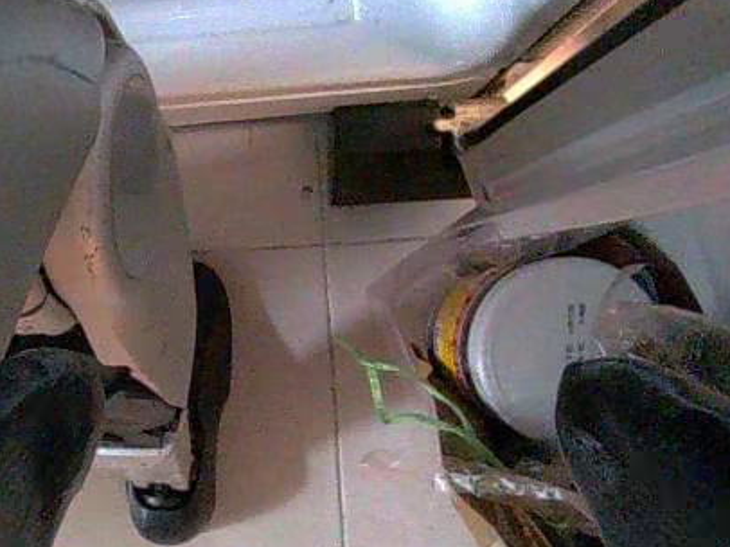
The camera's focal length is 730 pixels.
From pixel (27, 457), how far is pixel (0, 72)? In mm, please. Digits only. 71
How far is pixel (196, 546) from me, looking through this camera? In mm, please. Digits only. 538
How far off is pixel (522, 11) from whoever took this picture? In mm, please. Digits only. 355
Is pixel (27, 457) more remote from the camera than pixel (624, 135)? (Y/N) N
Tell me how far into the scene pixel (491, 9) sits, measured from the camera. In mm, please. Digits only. 373
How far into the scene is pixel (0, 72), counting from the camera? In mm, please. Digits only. 115
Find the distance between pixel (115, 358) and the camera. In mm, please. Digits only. 199
